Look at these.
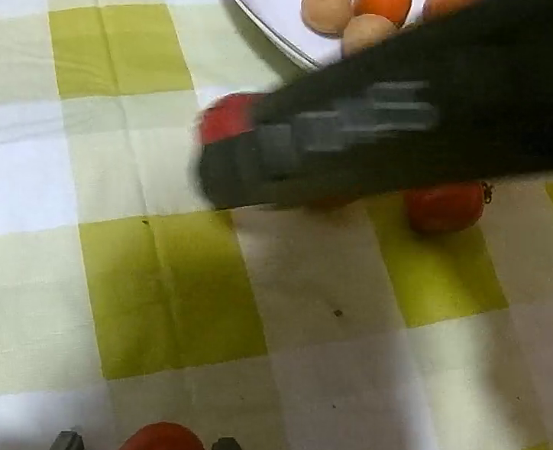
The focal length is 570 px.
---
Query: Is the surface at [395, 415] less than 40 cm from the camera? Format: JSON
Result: {"value": true}
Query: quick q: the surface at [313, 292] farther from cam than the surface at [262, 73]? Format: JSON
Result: {"value": false}
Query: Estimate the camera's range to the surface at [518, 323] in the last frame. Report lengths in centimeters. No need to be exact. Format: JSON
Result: {"value_cm": 23}
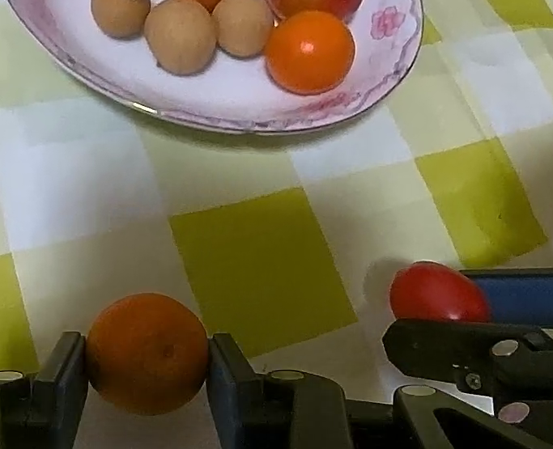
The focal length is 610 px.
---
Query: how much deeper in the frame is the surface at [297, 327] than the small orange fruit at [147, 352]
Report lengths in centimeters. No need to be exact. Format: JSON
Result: {"value_cm": 7}
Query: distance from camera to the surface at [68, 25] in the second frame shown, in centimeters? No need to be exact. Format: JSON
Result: {"value_cm": 22}
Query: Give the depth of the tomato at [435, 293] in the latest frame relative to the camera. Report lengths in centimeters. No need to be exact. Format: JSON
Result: {"value_cm": 18}
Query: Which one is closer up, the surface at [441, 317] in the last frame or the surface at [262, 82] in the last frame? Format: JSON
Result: {"value": "surface at [441, 317] in the last frame"}
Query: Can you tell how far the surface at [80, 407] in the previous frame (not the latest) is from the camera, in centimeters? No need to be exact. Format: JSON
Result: {"value_cm": 16}
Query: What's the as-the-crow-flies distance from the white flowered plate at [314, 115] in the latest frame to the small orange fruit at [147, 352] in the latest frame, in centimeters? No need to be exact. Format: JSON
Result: {"value_cm": 11}
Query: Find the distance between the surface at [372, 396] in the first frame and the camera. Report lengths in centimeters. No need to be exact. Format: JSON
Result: {"value_cm": 19}
